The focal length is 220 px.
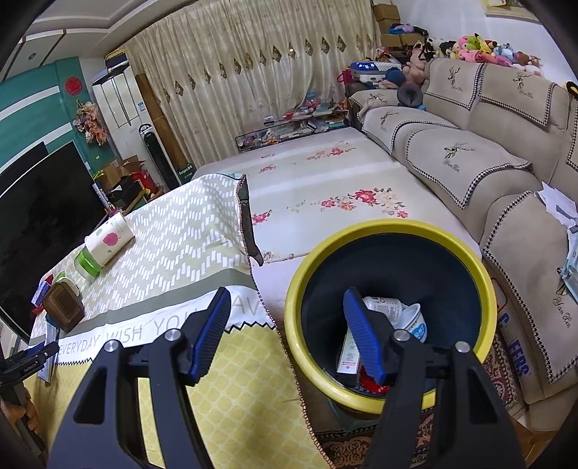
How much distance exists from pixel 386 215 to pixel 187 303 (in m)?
0.978

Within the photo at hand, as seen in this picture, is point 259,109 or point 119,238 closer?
point 119,238

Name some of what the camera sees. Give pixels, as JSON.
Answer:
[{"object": "bin", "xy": [484, 274]}]

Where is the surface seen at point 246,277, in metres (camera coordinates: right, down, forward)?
(-0.041, 0.041, 0.223)

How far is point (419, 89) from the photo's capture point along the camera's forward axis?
1392 mm

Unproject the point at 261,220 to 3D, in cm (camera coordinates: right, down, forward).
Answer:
(-13.3, -8.7, 120.3)

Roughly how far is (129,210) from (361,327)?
2.134 metres

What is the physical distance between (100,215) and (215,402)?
214.2 centimetres

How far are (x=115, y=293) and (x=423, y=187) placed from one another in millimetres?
1360

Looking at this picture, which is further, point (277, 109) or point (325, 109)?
point (277, 109)

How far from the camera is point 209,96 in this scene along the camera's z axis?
2.164 m

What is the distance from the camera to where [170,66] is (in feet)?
5.870

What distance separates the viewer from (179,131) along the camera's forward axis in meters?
2.362

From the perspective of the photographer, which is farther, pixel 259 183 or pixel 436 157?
pixel 259 183

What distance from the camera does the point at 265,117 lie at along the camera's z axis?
2456 millimetres

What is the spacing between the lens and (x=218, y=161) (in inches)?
94.48

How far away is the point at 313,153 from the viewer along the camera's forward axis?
69.74 inches

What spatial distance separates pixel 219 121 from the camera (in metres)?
2.381
